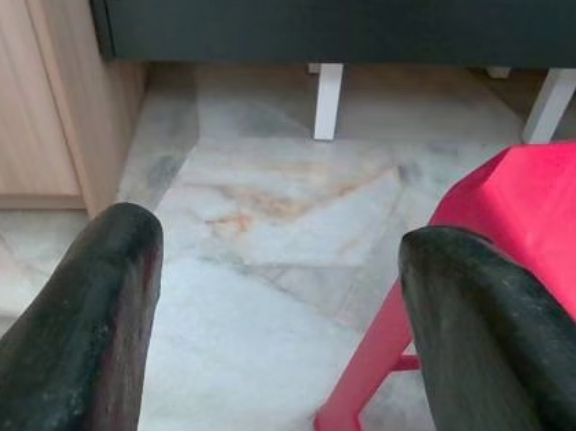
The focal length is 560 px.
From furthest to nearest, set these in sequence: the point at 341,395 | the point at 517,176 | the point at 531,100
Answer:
the point at 531,100
the point at 341,395
the point at 517,176

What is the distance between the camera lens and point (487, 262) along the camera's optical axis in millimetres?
83

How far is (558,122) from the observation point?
1.132 meters

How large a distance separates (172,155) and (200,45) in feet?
0.815

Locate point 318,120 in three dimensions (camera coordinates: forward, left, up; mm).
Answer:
(1020, -53, 173)

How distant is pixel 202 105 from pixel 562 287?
3.037ft

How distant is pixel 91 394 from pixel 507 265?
0.191ft

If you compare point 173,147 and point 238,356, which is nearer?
point 238,356

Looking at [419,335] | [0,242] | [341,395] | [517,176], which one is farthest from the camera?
[0,242]

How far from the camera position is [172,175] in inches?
37.95

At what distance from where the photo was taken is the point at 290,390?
0.704m

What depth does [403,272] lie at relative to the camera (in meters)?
0.109

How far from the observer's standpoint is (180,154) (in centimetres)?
100.4

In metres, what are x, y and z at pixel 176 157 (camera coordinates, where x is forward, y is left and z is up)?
(1.000, 0.201, 0.106)

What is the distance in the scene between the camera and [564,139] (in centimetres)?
109.5

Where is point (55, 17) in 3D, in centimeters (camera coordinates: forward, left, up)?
(63.8, 27.4, 23.5)

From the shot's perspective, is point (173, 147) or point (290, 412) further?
point (173, 147)

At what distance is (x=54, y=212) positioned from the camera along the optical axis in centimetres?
88.5

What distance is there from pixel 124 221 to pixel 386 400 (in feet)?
2.204

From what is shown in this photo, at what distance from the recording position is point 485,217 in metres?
0.327

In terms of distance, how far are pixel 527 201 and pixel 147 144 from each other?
805 mm

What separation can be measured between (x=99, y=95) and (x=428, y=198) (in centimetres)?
55.5

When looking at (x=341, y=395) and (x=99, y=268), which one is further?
(x=341, y=395)
